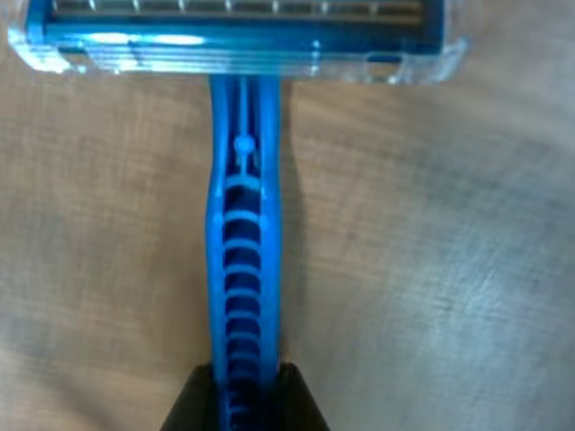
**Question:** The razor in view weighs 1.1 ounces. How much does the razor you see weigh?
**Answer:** The razor weighs 1.1 ounces.

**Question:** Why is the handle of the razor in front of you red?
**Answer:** The razor's handle is blue, not red.

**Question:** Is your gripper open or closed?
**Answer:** Closed on the handle

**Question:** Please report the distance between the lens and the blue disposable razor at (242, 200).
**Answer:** 7.5 centimetres

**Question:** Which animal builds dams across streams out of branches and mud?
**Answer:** Beavers build dams out of branches and mud.

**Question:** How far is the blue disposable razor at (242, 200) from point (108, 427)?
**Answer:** 7.6 centimetres

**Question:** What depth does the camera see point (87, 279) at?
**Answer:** 8.9 centimetres

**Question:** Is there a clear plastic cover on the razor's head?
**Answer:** Yes, the razor's head has a clear plastic cover on it.

